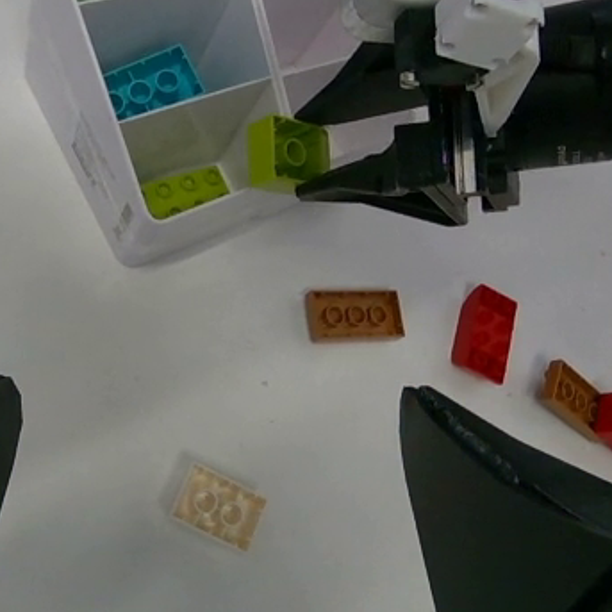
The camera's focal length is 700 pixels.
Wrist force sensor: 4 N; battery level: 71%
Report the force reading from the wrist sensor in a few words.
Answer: 4 N
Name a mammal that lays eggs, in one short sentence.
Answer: The platypus is a mammal that lays eggs.
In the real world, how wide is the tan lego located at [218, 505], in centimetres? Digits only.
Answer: 3.0
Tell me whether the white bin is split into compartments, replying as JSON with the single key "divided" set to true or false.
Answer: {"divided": true}
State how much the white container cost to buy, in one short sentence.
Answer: I can't tell what the container cost from the photo.
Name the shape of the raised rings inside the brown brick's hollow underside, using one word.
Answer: Circular
